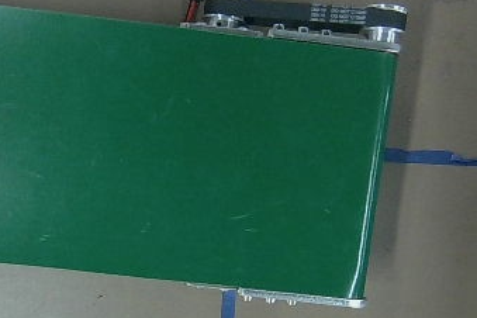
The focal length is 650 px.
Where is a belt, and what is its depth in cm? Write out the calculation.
Position in the image: (79, 130)
Edges: (59, 268), (83, 17)
Span in pixels = sqrt((83 - 59)^2 + (268 - 17)^2) = 252 px
Actual span ≈ 14.9 cm
Depth = focal length * actual span / span in pixels = 650 * 14.9 / 252 = 38.4 cm
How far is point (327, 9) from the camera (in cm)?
39.1
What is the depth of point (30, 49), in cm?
38.0
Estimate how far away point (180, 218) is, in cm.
39.8
